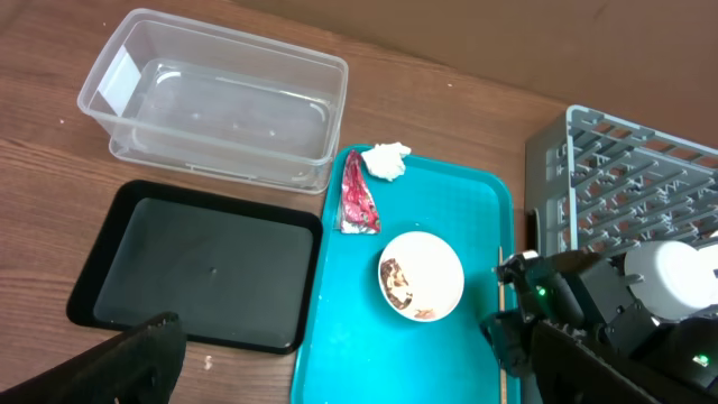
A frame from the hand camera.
> Quick one: depth of the spot at pixel (365,220)?
a) 89 centimetres b) 53 centimetres
b) 53 centimetres
> Report the depth value at the spot at pixel (412,368).
a) 74 centimetres b) 113 centimetres c) 32 centimetres d) 49 centimetres
d) 49 centimetres
> If I drew a straight line from the spot at pixel (62,209) to the spot at pixel (365,220), how long would it be?
a) 135 centimetres b) 40 centimetres c) 74 centimetres
b) 40 centimetres
> Which one's further back, the spot at pixel (290,337) or the spot at pixel (430,231)?
a) the spot at pixel (290,337) b) the spot at pixel (430,231)
b) the spot at pixel (430,231)
> How far from the camera would you say the spot at pixel (349,139) is?
a) 125 centimetres b) 180 centimetres c) 87 centimetres d) 61 centimetres
d) 61 centimetres
> How far is the spot at pixel (37,127) from where the picture was taken?
a) 26 centimetres b) 51 centimetres
b) 51 centimetres
